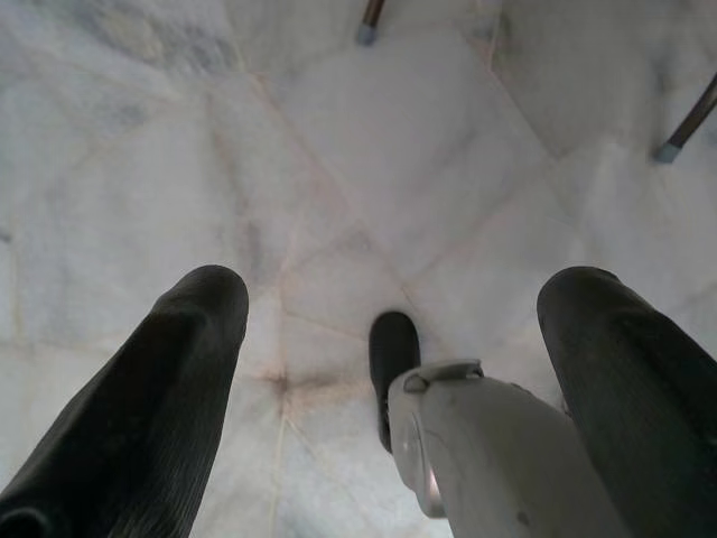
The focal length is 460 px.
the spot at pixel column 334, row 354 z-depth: 61.4 cm
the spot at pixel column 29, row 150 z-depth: 62.9 cm
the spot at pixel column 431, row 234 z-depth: 62.3 cm
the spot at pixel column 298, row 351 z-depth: 61.4 cm
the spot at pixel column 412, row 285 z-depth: 61.9 cm
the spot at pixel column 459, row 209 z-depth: 62.6 cm
